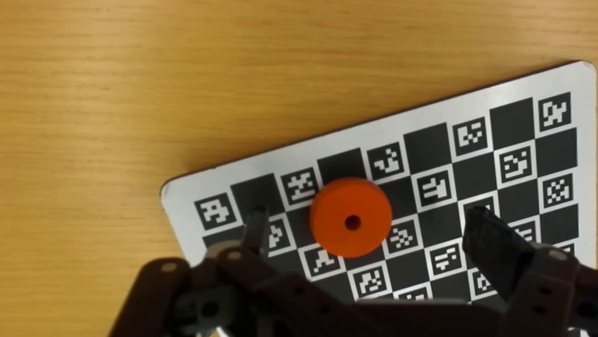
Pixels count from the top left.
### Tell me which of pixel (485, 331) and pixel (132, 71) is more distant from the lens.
Pixel (132, 71) is the farther one.

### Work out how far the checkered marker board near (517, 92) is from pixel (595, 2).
Estimated: 0.05 m.

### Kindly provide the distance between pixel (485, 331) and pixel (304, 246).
My estimate is 0.10 m.

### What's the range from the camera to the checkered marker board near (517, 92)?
Around 0.16 m.

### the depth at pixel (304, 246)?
Estimated at 0.17 m.

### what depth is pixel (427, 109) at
0.16 m.

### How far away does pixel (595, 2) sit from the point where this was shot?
Depth: 0.15 m.

